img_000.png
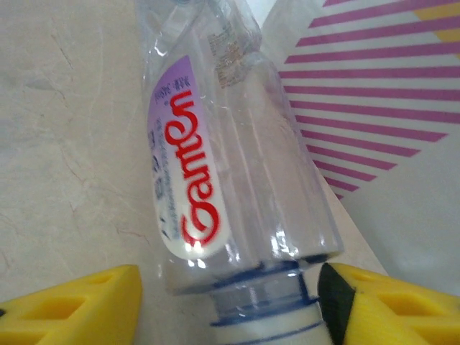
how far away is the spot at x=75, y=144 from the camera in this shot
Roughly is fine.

The distance from the camera to the spot at x=75, y=144 comes out to 12 cm.

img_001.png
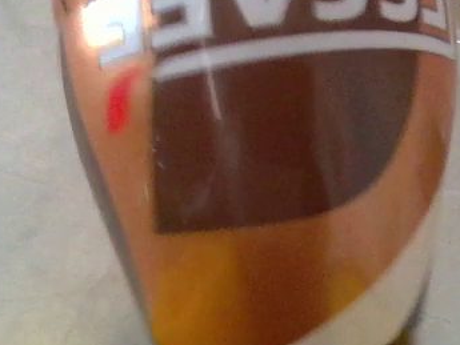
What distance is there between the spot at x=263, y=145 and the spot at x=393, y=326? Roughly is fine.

The spot at x=263, y=145 and the spot at x=393, y=326 are 3 cm apart.

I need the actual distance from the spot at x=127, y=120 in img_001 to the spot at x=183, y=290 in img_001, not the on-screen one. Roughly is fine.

In the real scene, the spot at x=127, y=120 in img_001 and the spot at x=183, y=290 in img_001 are separated by 2 cm, point to point.

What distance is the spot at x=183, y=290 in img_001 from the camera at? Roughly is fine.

Relative to the camera, the spot at x=183, y=290 in img_001 sits at a depth of 6 cm.

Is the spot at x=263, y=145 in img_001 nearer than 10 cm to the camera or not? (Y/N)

Y

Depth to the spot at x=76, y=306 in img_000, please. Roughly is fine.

The z-distance from the camera to the spot at x=76, y=306 in img_000 is 7 cm.

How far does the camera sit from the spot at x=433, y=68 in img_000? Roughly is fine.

The photo places the spot at x=433, y=68 in img_000 at a depth of 11 cm.

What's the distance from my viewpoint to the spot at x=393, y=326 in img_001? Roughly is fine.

The distance between the lens and the spot at x=393, y=326 in img_001 is 6 cm.

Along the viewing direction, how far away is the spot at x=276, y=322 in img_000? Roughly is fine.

From the lens, the spot at x=276, y=322 in img_000 is about 7 cm away.

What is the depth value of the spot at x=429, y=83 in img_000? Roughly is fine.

The photo places the spot at x=429, y=83 in img_000 at a depth of 12 cm.

